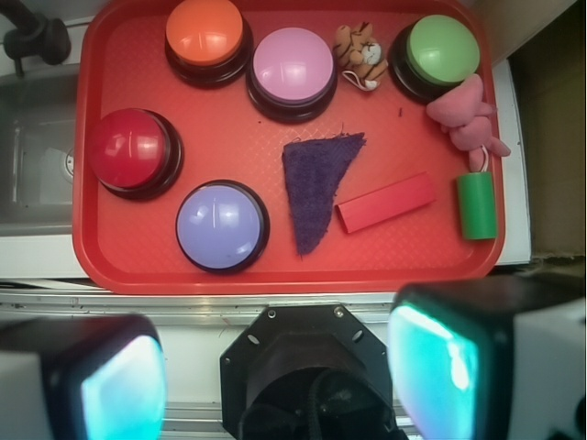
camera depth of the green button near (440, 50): 265 millimeters
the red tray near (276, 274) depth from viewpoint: 287 millimeters
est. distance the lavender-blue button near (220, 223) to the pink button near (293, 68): 150 millimeters
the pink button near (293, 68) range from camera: 262 millimeters
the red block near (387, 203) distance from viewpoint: 281 millimeters
